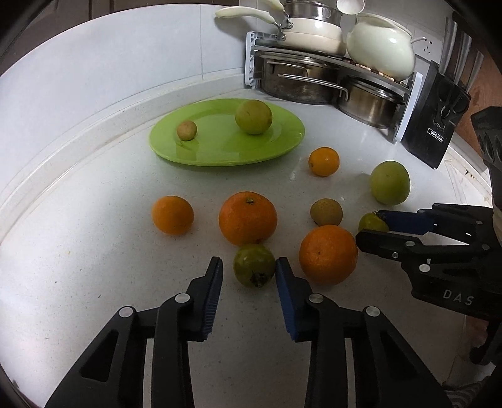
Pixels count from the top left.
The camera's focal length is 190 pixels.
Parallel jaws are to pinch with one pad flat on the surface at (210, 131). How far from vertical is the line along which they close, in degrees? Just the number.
1
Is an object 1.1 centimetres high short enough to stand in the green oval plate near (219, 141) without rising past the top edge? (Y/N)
Y.
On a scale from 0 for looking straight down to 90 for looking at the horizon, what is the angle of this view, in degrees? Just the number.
42
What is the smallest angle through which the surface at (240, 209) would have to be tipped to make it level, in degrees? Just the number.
17
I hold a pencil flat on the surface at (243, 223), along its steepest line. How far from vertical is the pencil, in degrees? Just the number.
49
